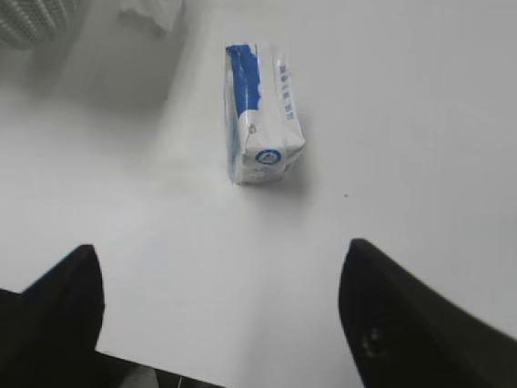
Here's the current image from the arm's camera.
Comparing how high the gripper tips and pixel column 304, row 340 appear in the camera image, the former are higher.
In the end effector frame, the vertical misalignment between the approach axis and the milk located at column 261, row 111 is 1.1 centimeters up.
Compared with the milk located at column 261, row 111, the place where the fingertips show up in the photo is lower.
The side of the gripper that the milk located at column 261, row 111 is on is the right.
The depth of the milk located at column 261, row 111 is 23.6 centimeters.
